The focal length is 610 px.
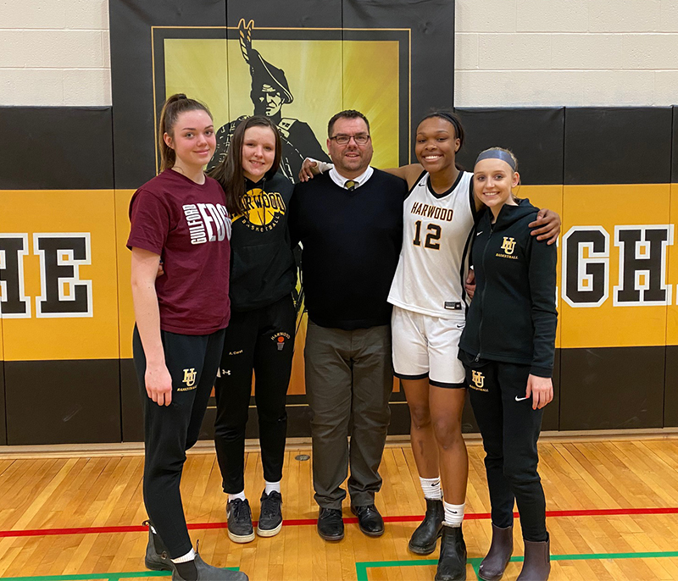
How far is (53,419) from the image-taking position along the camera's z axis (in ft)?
11.6

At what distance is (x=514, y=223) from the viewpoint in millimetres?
2102

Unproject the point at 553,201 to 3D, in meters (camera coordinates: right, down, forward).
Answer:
(1.25, -0.52, 3.57)

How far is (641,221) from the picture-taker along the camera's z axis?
3629 mm

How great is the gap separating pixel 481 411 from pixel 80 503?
201 centimetres

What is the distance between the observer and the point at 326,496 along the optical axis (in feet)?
8.71

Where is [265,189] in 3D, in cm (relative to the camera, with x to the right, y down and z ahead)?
(-30, -41, 251)

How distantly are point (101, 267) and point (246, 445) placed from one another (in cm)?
133

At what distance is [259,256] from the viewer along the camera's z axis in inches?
96.4

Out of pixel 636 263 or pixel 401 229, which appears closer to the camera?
pixel 401 229

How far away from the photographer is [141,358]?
6.84 feet

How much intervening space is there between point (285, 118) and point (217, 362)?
174 cm

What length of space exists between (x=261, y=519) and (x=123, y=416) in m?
1.31

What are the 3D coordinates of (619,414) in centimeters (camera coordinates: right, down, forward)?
(170, 75, 371)

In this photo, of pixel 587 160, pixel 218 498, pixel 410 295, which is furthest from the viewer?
pixel 587 160

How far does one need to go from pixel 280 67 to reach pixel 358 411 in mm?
1972

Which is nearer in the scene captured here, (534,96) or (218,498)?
(218,498)

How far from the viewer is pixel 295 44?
3.41 metres

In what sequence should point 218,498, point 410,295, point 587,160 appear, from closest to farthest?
point 410,295 < point 218,498 < point 587,160

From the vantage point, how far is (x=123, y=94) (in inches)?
133

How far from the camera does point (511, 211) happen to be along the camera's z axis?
2.12 meters

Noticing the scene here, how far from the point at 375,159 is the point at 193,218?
166cm

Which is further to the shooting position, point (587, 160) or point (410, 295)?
point (587, 160)
